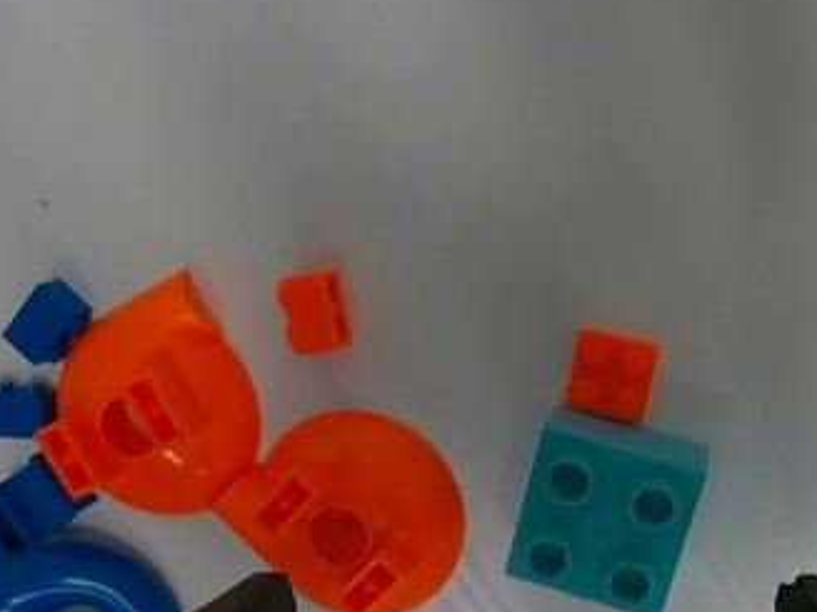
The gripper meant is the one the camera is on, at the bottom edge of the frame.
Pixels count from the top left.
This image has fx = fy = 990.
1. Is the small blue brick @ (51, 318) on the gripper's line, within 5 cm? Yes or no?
no
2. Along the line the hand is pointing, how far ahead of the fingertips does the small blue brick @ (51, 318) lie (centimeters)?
roughly 7.8 cm
